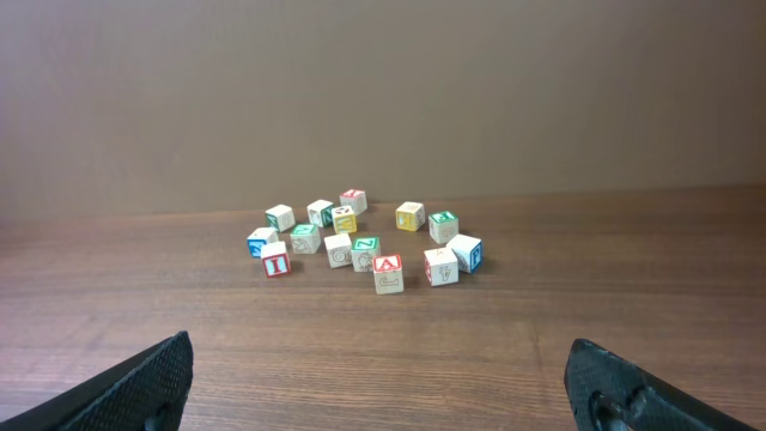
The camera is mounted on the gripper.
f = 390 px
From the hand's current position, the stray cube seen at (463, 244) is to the right.
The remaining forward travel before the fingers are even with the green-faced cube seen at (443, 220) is 37.8 cm.
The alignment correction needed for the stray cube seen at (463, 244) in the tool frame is 9.4 cm right and 14.2 cm down.
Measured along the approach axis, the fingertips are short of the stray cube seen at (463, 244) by 31.5 cm.
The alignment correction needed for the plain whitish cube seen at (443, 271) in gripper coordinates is 6.7 cm right and 15.7 cm down.
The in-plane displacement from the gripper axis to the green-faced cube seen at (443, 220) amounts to 8.0 cm right and 14.2 cm down.
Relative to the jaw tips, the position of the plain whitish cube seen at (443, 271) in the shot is higher.
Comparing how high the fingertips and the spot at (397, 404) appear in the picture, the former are higher.
